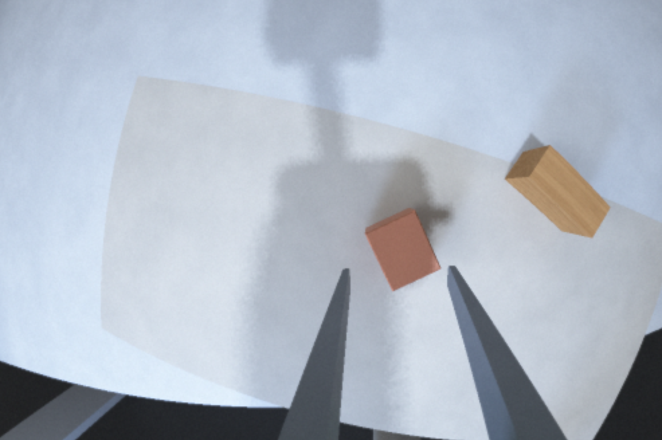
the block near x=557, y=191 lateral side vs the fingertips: right
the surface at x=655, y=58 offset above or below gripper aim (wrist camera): up by 17 cm
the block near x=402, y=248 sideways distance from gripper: right by 1 cm
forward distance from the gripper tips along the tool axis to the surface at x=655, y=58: 21 cm
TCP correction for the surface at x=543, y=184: right by 12 cm / up by 2 cm
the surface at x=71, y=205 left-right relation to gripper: left
